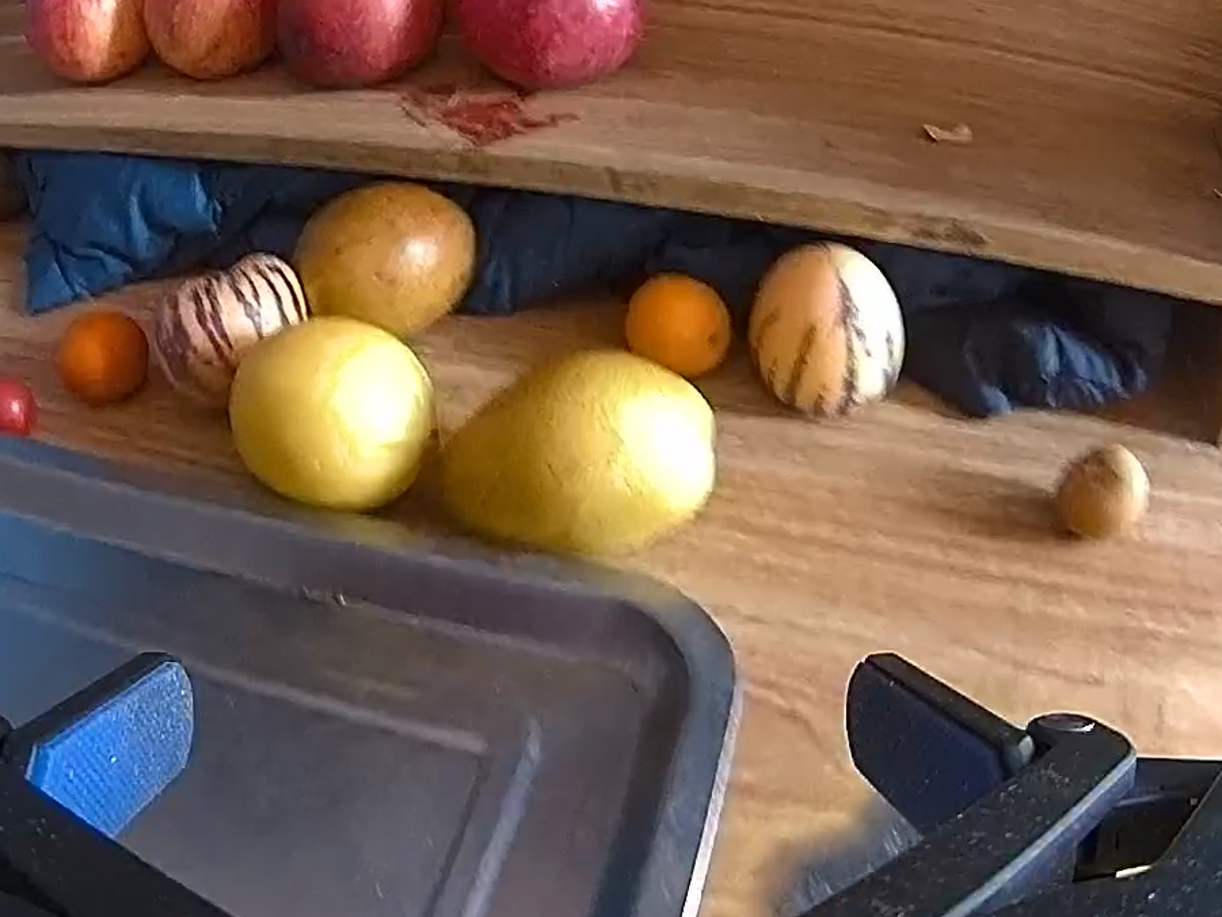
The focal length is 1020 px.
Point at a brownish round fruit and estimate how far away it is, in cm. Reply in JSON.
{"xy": [389, 258], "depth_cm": 33.0}
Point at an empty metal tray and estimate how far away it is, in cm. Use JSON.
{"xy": [292, 638], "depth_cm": 25.8}
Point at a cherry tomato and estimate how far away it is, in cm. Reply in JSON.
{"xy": [7, 407], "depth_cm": 31.6}
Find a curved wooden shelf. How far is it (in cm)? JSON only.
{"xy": [848, 136], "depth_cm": 32.6}
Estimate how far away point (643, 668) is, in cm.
24.0
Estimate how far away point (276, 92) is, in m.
0.38
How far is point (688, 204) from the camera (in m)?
0.32
